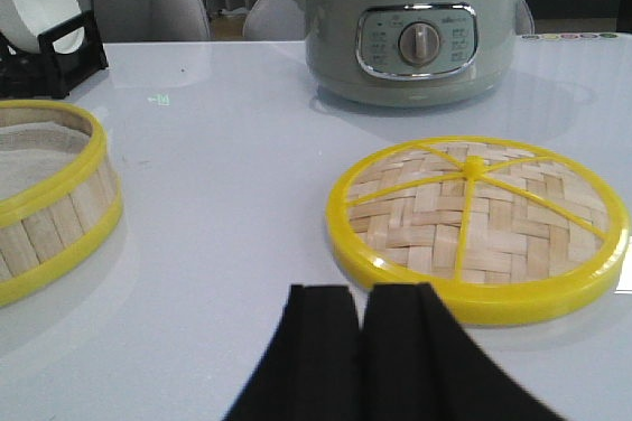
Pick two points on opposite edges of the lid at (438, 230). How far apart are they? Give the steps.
Physical size ≈ 20.5 cm
Edges: (328, 230), (628, 230)
Apparent size = 628 - 328 = 300 px
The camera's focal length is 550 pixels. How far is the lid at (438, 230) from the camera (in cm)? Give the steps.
Depth = focal length · physical size / apparent size = 550 · 20.5 / 300 = 37.6 cm
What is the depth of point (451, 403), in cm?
7.4
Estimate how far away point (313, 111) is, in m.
0.621
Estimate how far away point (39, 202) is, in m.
0.365
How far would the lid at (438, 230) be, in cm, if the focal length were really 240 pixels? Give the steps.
Depth = focal length · physical size / apparent size = 240 · 20.5 / 300 = 16.4 cm
